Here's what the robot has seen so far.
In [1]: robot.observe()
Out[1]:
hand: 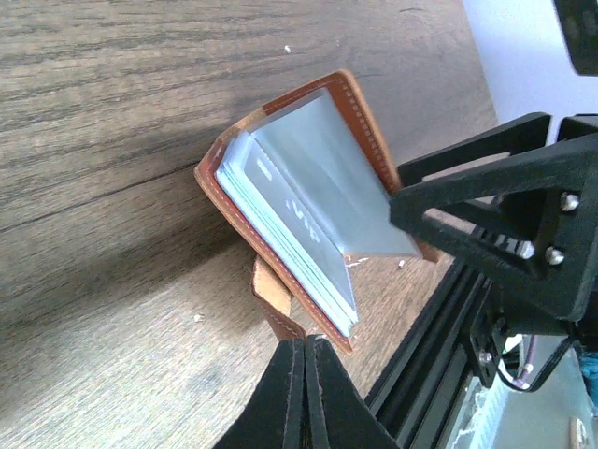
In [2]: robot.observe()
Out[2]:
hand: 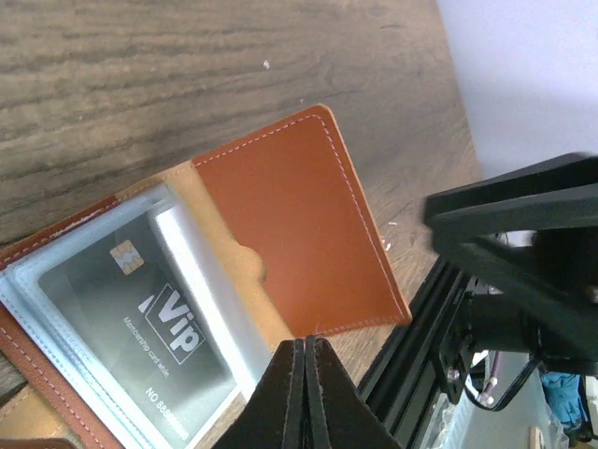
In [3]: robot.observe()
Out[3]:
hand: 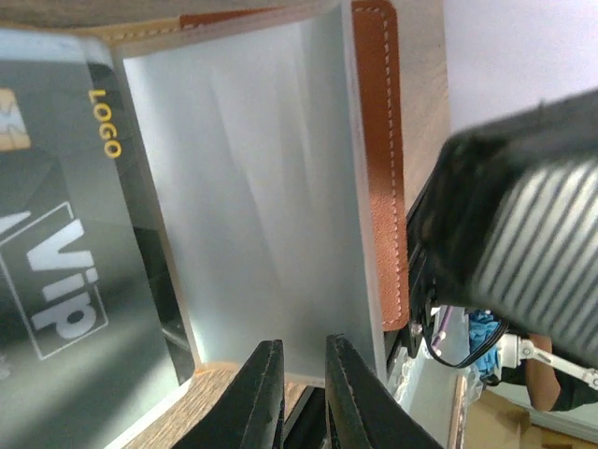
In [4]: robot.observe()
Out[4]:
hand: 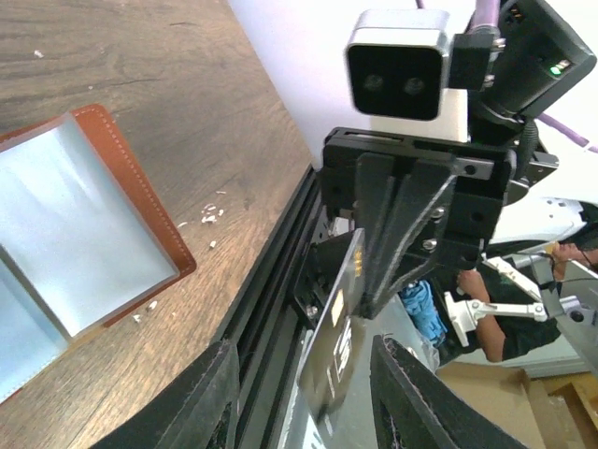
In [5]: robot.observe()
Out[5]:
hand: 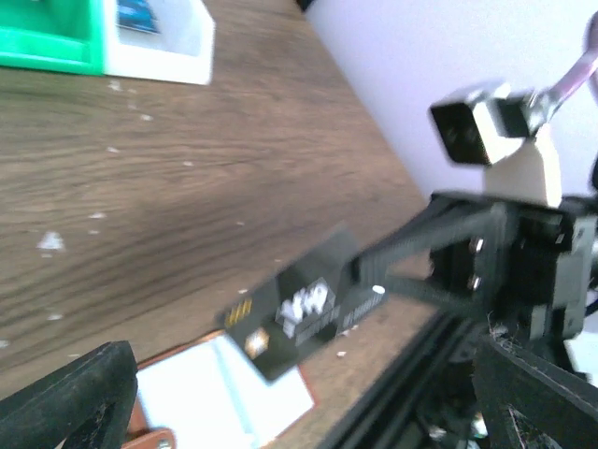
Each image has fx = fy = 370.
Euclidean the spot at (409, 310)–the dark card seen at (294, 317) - 362 mm
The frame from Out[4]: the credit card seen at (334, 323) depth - 119 mm
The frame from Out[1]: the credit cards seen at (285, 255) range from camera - 144 mm
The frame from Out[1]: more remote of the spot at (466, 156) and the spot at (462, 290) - The spot at (462, 290)
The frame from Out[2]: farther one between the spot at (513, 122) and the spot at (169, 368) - The spot at (513, 122)
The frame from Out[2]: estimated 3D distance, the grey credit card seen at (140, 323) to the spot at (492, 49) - 637 mm
